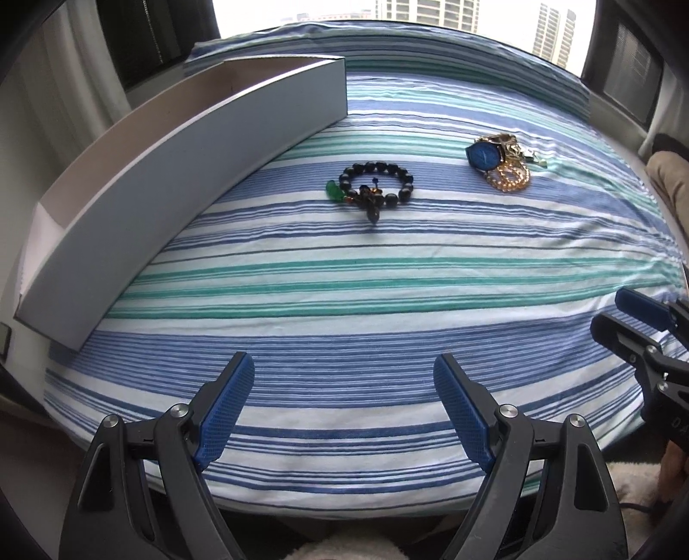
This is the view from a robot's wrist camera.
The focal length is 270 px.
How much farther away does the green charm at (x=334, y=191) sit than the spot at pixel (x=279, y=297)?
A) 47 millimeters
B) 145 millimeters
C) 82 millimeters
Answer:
A) 47 millimeters
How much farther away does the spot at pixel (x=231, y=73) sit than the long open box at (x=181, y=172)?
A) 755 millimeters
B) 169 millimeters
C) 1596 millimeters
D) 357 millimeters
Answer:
B) 169 millimeters
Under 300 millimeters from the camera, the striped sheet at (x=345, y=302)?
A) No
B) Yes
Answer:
B) Yes
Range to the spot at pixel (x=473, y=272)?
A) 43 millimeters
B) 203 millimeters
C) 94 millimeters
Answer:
B) 203 millimeters
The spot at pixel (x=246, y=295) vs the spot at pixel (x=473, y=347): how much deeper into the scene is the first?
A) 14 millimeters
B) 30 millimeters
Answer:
B) 30 millimeters
